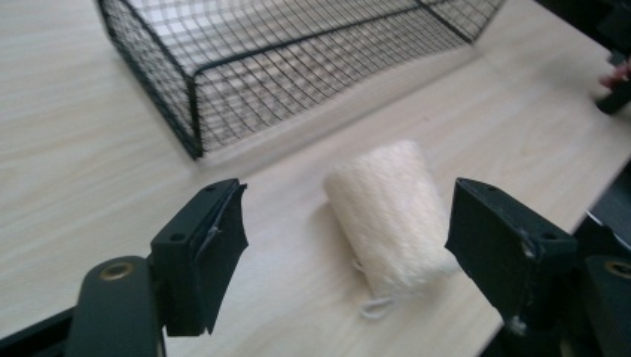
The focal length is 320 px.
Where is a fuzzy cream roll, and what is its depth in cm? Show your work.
Location: (380, 189)
Opposite edges: (366, 153), (422, 289)
Size in pixels = √((422 − 366)² + (289 − 153)²) = 147 px
Actual size ≈ 7.7 cm
Distance from the camera = focal length × actual size / size in pixels = 320 × 7.7 / 147 = 16.8 cm
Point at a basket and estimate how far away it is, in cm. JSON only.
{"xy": [240, 70], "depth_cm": 28.2}
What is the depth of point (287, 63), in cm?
29.3
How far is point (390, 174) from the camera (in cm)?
17.5
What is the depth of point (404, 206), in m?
0.169
